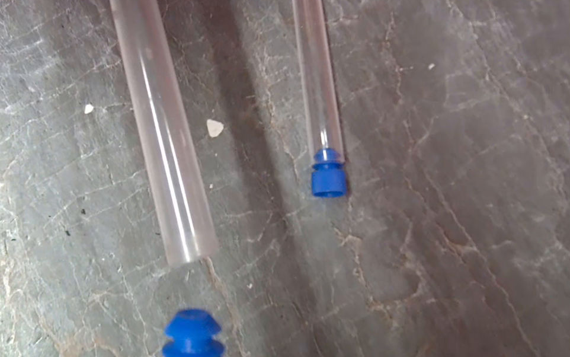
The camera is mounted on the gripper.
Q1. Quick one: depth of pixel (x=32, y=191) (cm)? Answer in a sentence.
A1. Pixel (x=32, y=191) appears at a camera distance of 16.7 centimetres.

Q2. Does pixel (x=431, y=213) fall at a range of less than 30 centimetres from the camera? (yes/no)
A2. yes

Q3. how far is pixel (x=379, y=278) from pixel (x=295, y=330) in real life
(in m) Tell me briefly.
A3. Straight-line distance, pixel (x=295, y=330) to pixel (x=379, y=278): 0.047 metres.

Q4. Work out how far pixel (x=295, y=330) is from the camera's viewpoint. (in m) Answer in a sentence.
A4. From the viewpoint of this photo, pixel (x=295, y=330) is 0.191 metres away.

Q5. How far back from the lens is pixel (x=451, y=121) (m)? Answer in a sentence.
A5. Measured from the camera, pixel (x=451, y=121) is 0.235 metres away.

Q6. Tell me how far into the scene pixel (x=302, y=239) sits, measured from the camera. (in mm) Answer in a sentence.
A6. Pixel (x=302, y=239) has a depth from the camera of 200 millimetres.

